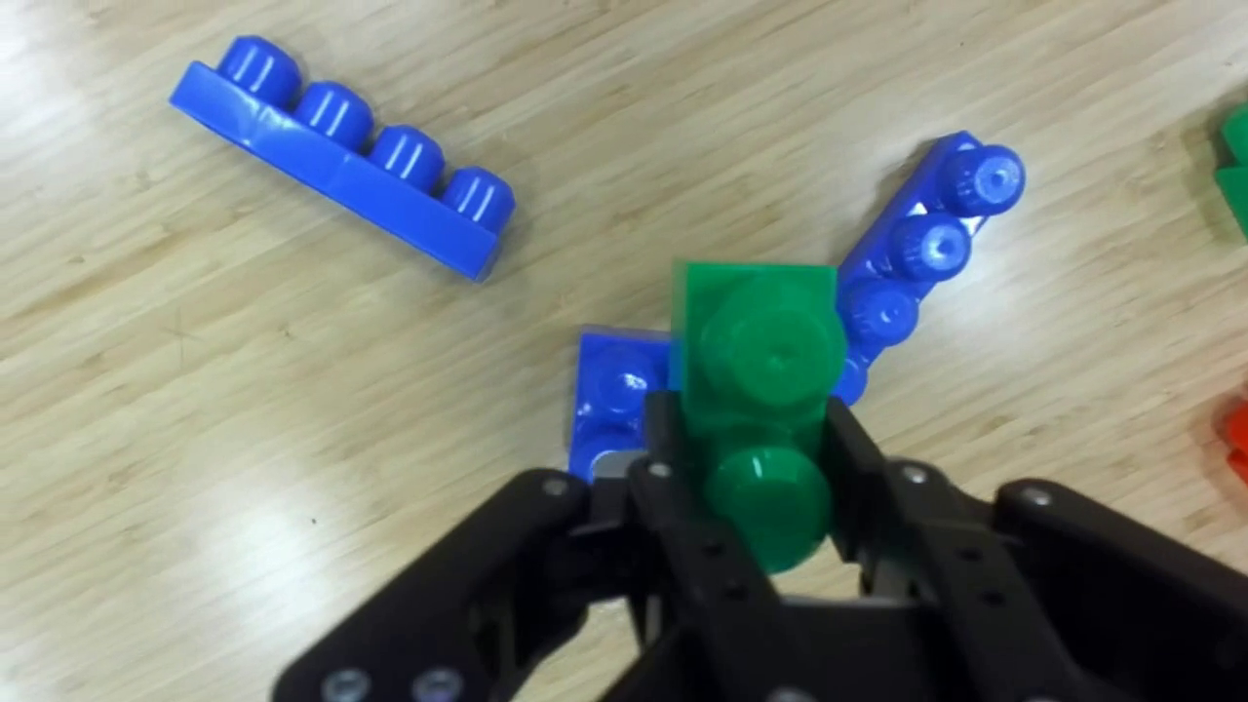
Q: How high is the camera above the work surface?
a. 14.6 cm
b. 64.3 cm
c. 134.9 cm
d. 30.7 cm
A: d
